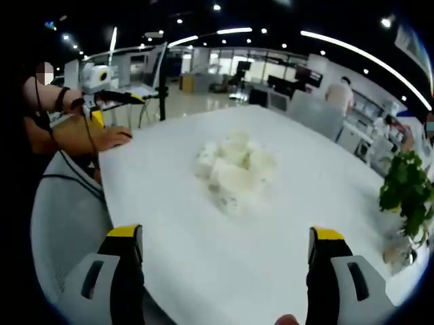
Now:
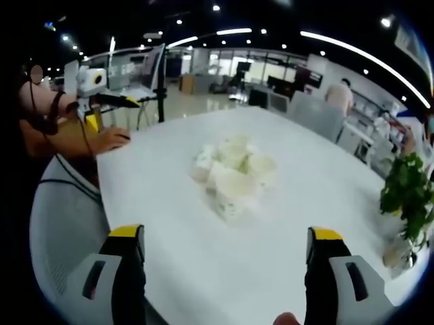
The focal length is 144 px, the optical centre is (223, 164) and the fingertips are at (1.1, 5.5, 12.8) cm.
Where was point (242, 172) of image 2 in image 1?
[244, 169]
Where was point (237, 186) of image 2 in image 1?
[239, 181]
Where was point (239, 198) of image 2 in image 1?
[241, 193]
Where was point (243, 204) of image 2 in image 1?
[245, 199]
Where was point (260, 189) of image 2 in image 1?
[261, 185]
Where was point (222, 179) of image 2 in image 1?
[225, 174]
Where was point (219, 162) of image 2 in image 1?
[221, 158]
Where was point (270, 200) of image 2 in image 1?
[271, 197]
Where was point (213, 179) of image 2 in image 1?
[215, 175]
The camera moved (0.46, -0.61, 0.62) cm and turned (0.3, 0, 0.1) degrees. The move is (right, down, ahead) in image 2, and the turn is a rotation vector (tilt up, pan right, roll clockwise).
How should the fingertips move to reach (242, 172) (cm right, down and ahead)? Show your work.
Same point in image 1: (244, 169)
Lens distortion: small
Without the rotation = (244, 169) rotated by (-0.3, 0, -0.1) degrees = (244, 170)
Disparity in x = 244 - 242 = 2 px, too small to triangulate
Depth by eye ≈ 36.4 cm
Right of the camera = (x - centre x) * depth / focal length = (242 - 223) * 36.4 / 144 = 4.8 cm
Down from the camera = (y - centre y) * depth / focal length = (172 - 164) * 36.4 / 144 = 2.0 cm
From the fingertips = (right, down, depth) - fingertips = (4.8, 2.0, 36.4) - (1.1, 5.5, 12.8) = (3.7, -3.5, 23.6) cm
Between the fingers? no
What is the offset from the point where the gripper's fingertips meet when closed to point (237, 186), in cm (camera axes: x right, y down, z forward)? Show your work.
Same point in image 1: (239, 181)
Lens distortion: small
Without the rotation = (239, 181) rotated by (-0.3, 0, -0.1) degrees = (239, 182)
Disparity in y = 182 - 186 = -4 px, too small to triangulate
Depth by eye ≈ 26.3 cm
Right of the camera = (x - centre x) * depth / focal length = (237 - 223) * 26.3 / 144 = 2.6 cm
Down from the camera = (y - centre y) * depth / focal length = (186 - 164) * 26.3 / 144 = 4.0 cm
From the fingertips = (right, down, depth) - fingertips = (2.6, 4.0, 26.3) - (1.1, 5.5, 12.8) = (1.5, -1.5, 13.5) cm
Between the fingers? no
